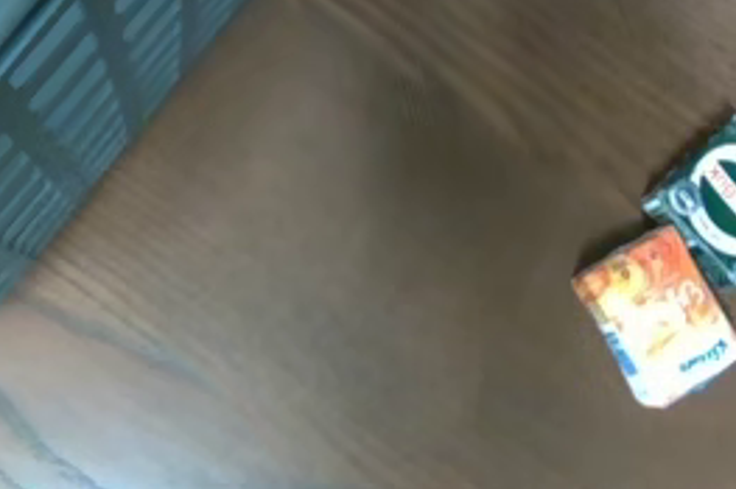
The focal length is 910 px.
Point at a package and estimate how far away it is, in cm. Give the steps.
Pixel: (647, 294)
Endpoints: (619, 249), (699, 387)
Span in pixels = √((699 − 619)² + (387 − 249)²) = 160 px
Physical span ≈ 7.6 cm
Distance from the camera = focal length × physical span / span in pixels = 910 × 7.6 / 160 = 43.2 cm
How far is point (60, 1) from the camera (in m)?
0.200
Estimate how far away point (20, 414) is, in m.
0.410
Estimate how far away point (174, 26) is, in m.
0.328
